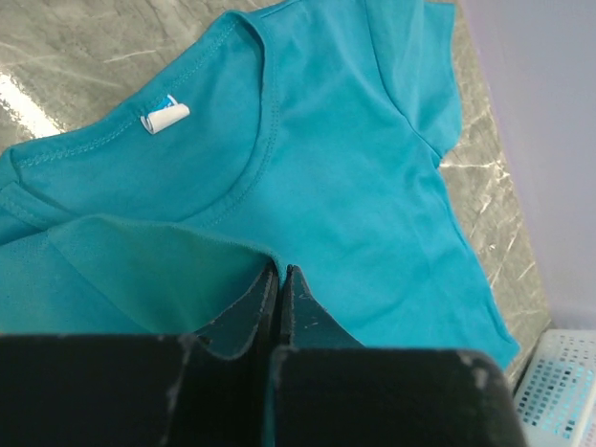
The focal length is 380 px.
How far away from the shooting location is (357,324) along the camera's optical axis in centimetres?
35.2

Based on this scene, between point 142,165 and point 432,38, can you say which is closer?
point 142,165

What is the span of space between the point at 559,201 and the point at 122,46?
1.763 feet

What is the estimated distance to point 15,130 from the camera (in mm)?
190

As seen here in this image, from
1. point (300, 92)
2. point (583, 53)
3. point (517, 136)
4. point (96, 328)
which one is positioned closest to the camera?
point (96, 328)

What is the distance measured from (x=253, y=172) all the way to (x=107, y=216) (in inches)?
4.11

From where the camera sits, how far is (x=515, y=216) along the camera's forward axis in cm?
53.4

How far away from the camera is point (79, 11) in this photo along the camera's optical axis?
201mm

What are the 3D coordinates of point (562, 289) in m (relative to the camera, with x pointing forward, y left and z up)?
(0.600, -0.432, -0.108)

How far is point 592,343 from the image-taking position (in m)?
0.566

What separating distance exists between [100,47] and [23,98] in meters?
0.049

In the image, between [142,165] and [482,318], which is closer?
[142,165]

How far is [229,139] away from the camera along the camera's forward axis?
0.257 metres

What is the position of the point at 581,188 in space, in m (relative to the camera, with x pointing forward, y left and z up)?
(0.466, -0.357, 0.045)

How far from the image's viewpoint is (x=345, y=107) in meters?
0.311

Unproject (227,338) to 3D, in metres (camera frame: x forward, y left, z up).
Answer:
(0.077, 0.015, -0.024)

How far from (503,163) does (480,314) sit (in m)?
0.203

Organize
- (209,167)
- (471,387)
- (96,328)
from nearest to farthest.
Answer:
(471,387) → (96,328) → (209,167)

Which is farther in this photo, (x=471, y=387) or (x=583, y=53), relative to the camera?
(x=583, y=53)

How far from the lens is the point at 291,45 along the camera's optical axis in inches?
10.79

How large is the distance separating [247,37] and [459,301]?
37.8cm

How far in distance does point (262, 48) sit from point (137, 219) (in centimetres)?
14.4

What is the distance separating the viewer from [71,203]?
0.676 ft
